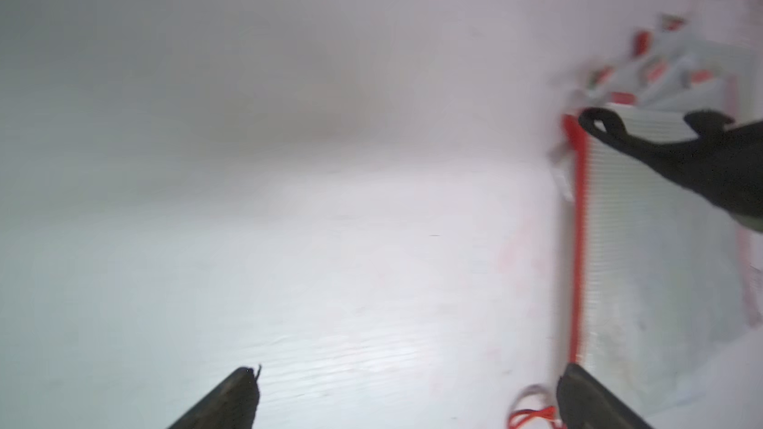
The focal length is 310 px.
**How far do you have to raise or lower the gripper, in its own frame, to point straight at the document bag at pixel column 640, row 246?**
Shift 0.058 m down.

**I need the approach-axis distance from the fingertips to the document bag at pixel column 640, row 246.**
It's 0.158 m.

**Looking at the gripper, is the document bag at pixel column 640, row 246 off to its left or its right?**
Hmm, right.

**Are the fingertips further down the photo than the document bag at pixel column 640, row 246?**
Yes.

